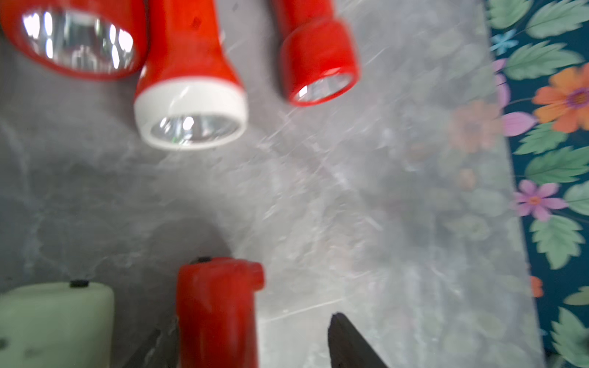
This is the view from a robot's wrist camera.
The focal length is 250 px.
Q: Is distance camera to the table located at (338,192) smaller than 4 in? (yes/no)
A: no
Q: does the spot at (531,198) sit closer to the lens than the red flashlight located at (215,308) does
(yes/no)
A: no
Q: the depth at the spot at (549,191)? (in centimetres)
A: The camera is 44.4 cm from the spot at (549,191).
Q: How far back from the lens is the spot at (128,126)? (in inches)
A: Maybe 4.4 in.
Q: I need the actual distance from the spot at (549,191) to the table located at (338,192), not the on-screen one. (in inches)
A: Around 17.1 in.
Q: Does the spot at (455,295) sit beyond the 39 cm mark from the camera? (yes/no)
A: no
